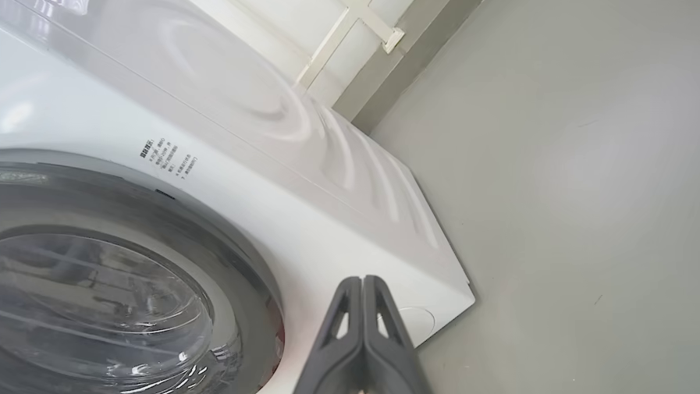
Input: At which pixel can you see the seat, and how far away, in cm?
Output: I can't tell, because I don't see any seat.
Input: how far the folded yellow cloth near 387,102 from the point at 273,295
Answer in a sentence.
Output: I can't find the folded yellow cloth in this picture.
Input: what depth is the door near 70,297 at
Answer in a sentence.
Output: The scene depth at the door near 70,297 is 51.2 centimetres.
